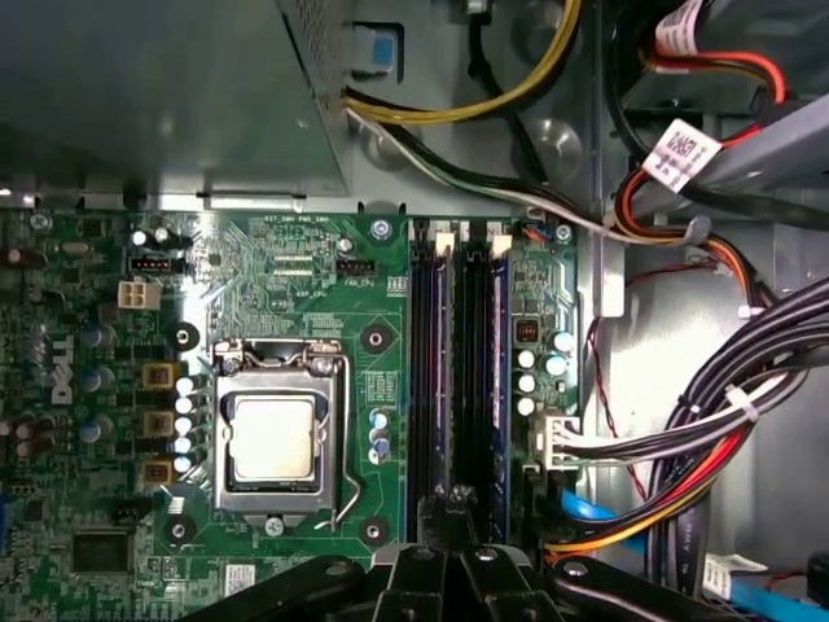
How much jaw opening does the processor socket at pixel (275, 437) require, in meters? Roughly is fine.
Approximately 0.03 meters.
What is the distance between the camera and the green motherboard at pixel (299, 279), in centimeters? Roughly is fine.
About 20 centimeters from the camera.
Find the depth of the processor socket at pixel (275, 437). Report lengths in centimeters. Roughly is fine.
Roughly 19 centimeters.
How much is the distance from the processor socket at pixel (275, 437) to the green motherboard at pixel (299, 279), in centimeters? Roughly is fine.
Looks like 6 centimeters.
